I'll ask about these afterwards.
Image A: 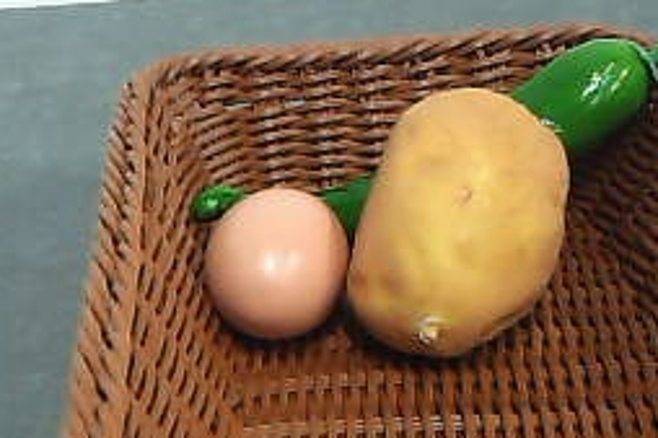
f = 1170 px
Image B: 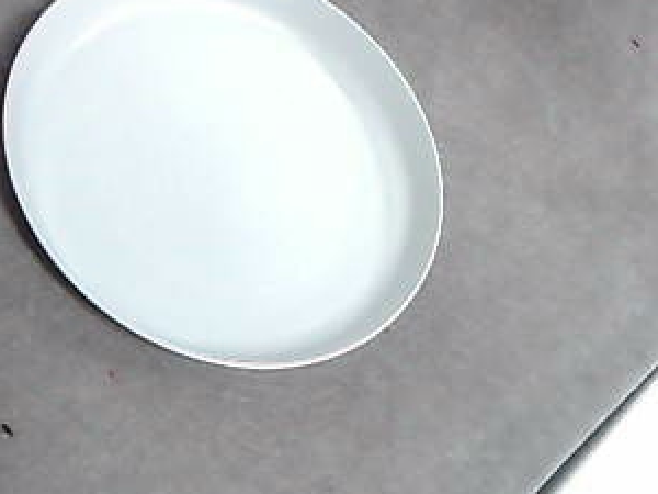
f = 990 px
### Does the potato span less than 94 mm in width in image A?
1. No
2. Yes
2

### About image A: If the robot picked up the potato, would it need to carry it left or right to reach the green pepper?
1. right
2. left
1

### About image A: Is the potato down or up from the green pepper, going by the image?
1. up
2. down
2

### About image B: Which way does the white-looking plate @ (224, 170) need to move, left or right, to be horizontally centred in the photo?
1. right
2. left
1

